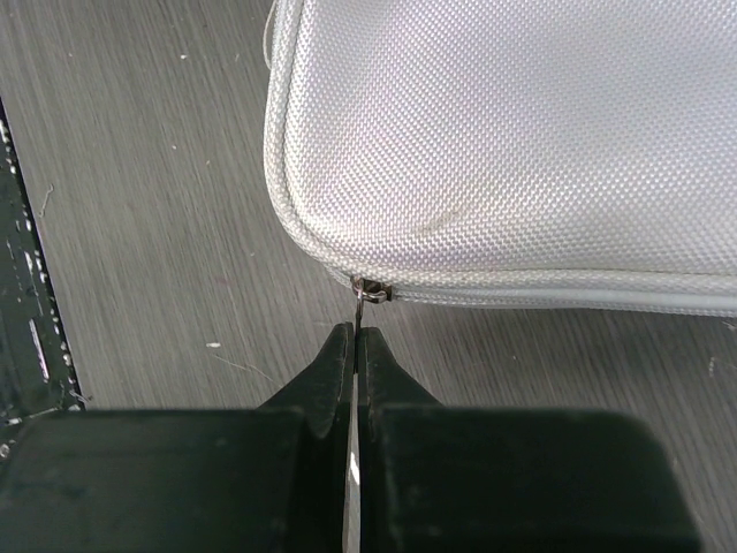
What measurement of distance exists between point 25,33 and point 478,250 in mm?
320

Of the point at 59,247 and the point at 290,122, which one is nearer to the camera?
the point at 290,122

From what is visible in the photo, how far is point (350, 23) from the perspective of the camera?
0.118 metres

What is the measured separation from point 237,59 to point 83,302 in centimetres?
16.7

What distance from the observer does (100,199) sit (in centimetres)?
26.2

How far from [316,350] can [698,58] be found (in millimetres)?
184

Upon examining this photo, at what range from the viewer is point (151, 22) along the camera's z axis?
0.822ft

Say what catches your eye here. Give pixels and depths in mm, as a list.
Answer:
- case (517, 139): 106 mm

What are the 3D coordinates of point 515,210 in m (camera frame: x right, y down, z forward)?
(0.035, -0.016, 0.104)

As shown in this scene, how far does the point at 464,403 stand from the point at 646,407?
7.7 cm

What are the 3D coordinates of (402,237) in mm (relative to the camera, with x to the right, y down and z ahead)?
(10, -11, 111)

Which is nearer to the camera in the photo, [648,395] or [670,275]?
[670,275]

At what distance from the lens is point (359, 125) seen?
11.6 cm

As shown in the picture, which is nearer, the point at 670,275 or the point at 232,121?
the point at 670,275

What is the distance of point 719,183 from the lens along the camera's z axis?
95mm

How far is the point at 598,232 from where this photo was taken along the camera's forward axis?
0.100 m

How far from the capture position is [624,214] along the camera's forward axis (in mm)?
99

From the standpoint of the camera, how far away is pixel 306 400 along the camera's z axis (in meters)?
0.086
